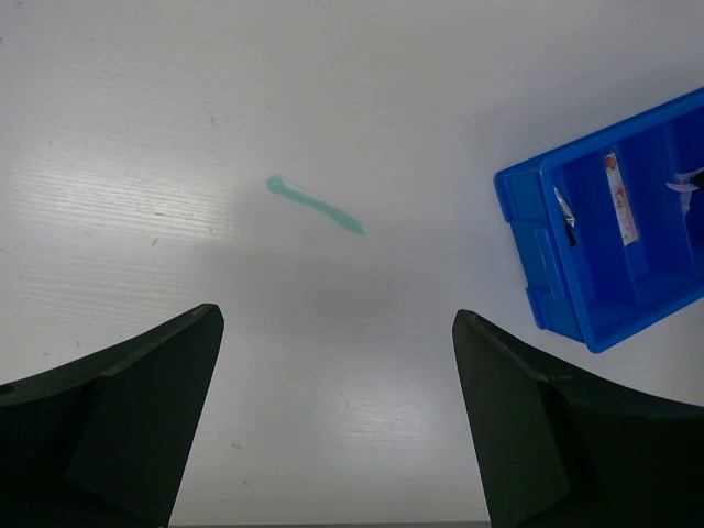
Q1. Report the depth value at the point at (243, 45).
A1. 38.4 cm

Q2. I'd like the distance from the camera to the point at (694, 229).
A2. 52.6 cm

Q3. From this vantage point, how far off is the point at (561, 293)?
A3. 41.7 cm

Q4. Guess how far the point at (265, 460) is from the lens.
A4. 43.0 cm

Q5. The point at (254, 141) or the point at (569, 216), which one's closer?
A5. the point at (254, 141)

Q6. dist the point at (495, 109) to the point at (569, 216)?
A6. 13.9 cm

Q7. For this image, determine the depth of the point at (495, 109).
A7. 45.3 cm

